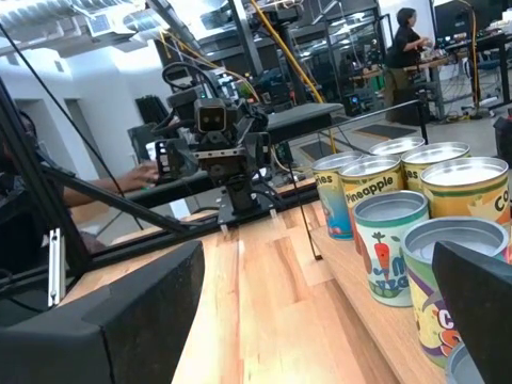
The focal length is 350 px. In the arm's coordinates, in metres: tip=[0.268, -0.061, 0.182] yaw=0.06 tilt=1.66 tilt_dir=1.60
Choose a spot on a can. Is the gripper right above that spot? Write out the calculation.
Can: at (390, 211)
Spot straight below the gripper: below the picture
Gap right in the picture ≈ 0.062 m
Gap up in the picture ≈ 0.188 m
Picture right, in the arm's axes = (cos(yaw), sin(yaw)) = (cos(0.06), sin(0.06)) = (0.998, 0.060)
Picture up, in the arm's axes = (-sin(yaw), cos(yaw)) = (-0.060, 0.998)
Move = gap right × picture right + gap up × picture up = 0.062 × (0.998, 0.060) + 0.188 × (-0.060, 0.998) = (0.051, 0.191) m
Goal = tip + move = (0.268, -0.061) + (0.051, 0.191) = (0.319, 0.130) m
Length of the move = √(0.051² + 0.191²) = 0.198 m
Lined up (within 0.02 m)? 0.198 ≥ 0.02, so no
